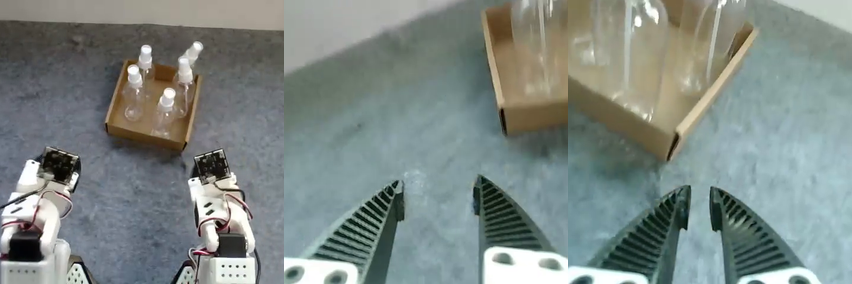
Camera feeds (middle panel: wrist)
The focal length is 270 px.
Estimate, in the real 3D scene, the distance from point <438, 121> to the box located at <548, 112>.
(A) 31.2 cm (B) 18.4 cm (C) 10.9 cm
C
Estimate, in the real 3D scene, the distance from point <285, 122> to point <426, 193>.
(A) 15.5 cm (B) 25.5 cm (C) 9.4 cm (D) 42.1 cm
B
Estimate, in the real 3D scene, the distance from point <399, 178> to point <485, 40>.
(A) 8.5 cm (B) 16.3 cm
B
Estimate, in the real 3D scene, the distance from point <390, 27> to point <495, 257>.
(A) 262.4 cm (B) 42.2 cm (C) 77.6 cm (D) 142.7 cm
B
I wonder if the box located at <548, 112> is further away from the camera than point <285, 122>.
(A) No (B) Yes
A
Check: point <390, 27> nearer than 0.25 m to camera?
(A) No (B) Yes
A
